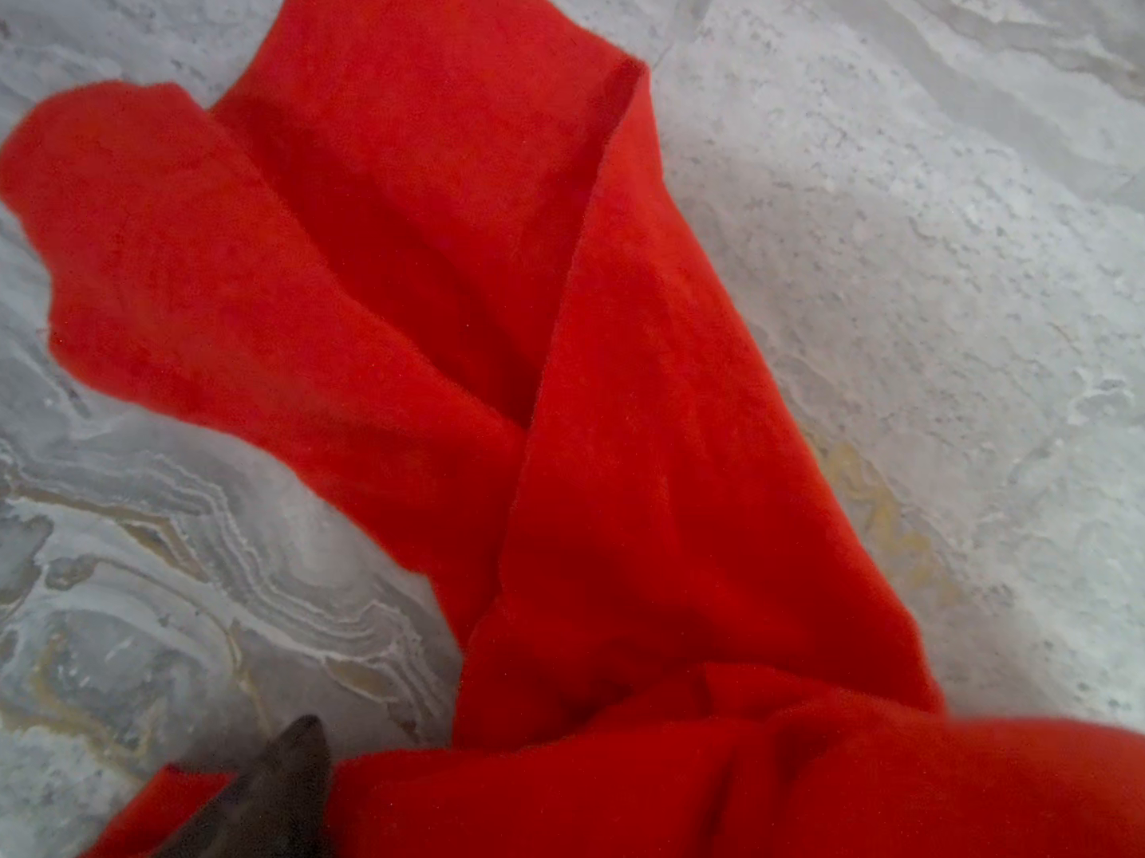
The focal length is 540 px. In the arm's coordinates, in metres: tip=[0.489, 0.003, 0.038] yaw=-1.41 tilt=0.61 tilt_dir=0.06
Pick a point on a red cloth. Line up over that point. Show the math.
Red cloth: at (385, 269)
Going straight down, the gripper lands at: (560, 711)
Offset right in the picture ≈ -0.039 m
Offset up in the picture ≈ 0.089 m
Picture right, in the arm's axes = (cos(yaw), sin(yaw)) = (cos(-1.41), sin(-1.41)) = (0.160, -0.987)
Picture up, in the arm's axes = (-sin(yaw), cos(yaw)) = (0.987, 0.160)
Move = offset right × picture right + offset up × picture up = -0.039 × (0.160, -0.987) + 0.089 × (0.987, 0.160) = (0.082, 0.053) m
New position = tip + move = (0.489, 0.003) + (0.082, 0.053) = (0.571, 0.056) m
Distance to move = √(0.082² + 0.053²) = 0.098 m
Lined up already (within 0.02 m)? 0.098 ≥ 0.02, so no
